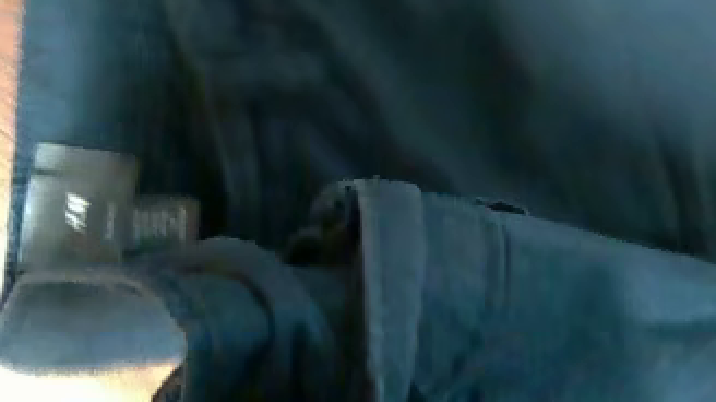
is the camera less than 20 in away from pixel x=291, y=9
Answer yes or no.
Yes

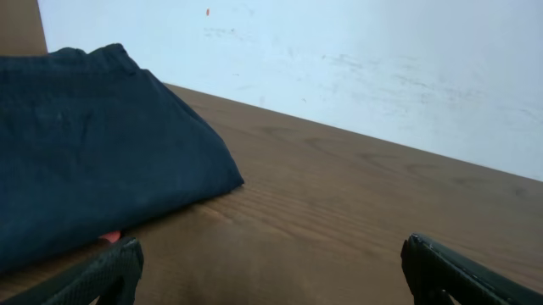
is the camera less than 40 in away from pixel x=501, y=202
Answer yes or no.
Yes

